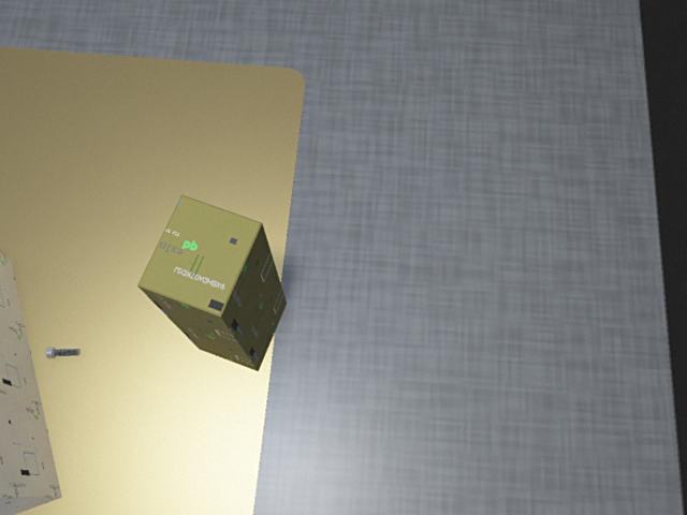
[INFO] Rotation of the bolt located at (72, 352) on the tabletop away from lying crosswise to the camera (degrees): 2
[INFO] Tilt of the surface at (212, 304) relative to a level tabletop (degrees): 1
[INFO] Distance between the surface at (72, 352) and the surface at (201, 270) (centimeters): 18.3
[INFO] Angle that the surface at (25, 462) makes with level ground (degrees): 90
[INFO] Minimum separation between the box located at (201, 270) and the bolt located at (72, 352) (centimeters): 7.9
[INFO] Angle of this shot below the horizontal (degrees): 71
